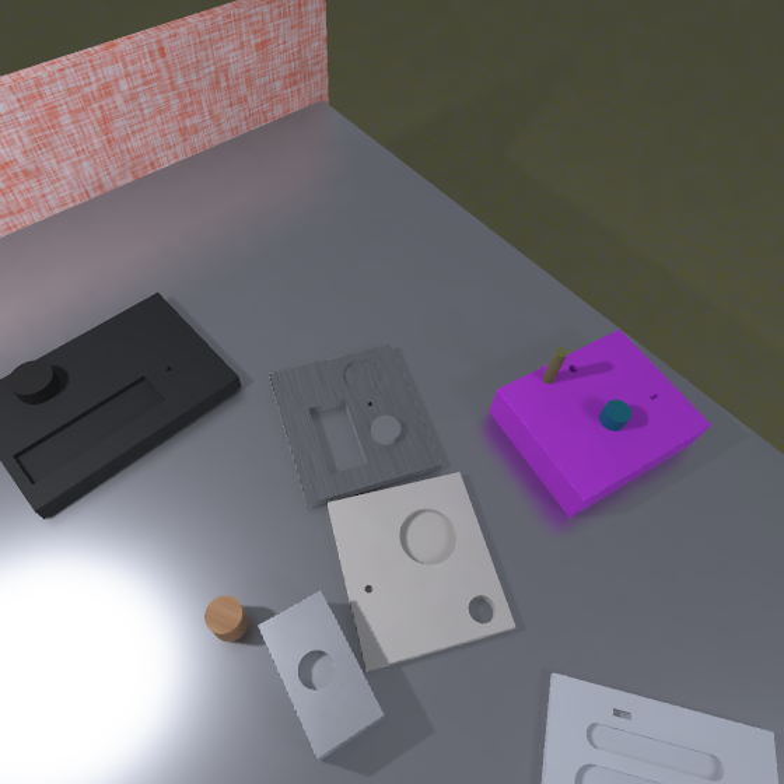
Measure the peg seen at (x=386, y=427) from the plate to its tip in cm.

about 0.8cm

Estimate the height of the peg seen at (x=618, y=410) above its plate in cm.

about 1.7cm

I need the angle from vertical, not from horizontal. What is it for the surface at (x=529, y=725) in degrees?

about 90 deg

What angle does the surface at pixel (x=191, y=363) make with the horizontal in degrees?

about 0 deg

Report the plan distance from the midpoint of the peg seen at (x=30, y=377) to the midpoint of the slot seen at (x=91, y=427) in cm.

about 7.4cm

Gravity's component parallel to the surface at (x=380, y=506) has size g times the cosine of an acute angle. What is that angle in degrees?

about 90 deg

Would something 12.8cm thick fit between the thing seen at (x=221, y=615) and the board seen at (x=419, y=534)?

no

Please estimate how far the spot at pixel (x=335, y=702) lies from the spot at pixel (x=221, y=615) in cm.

about 11.0cm

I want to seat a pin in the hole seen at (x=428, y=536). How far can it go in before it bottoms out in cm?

about 0.8cm

